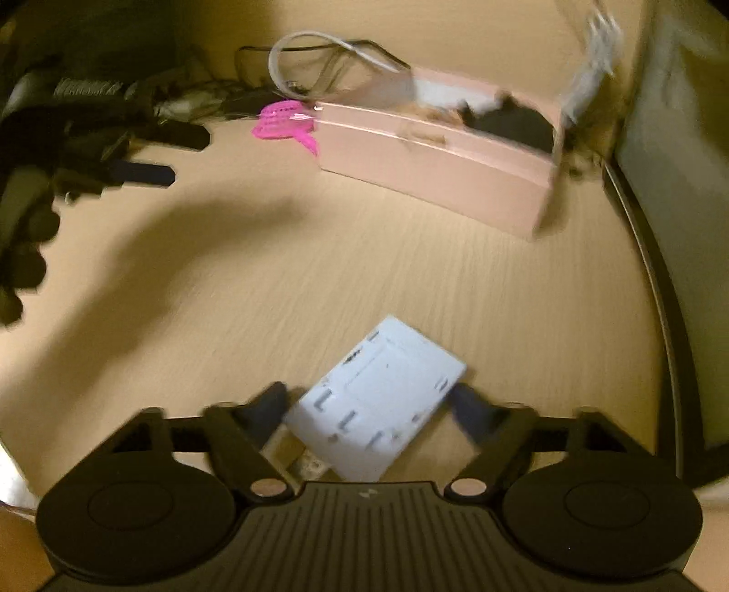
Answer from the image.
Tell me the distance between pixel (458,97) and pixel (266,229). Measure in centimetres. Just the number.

28.9

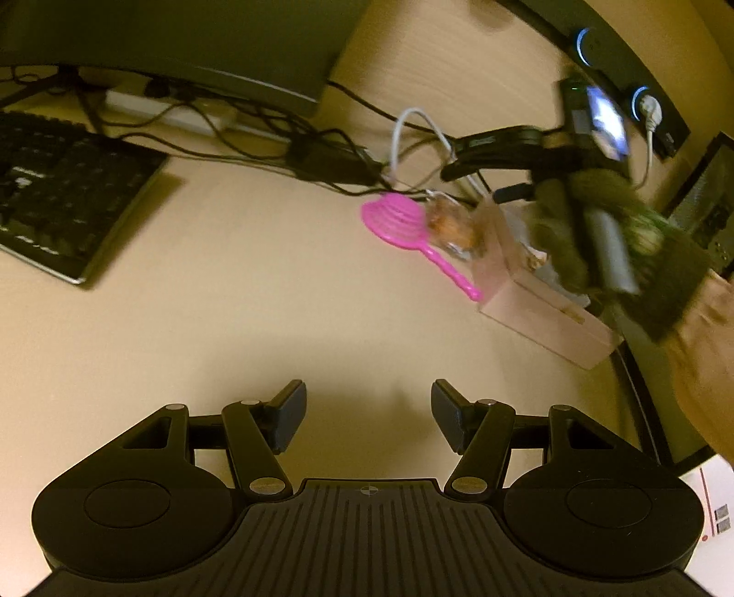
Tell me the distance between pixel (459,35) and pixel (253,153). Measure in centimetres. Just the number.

28.9

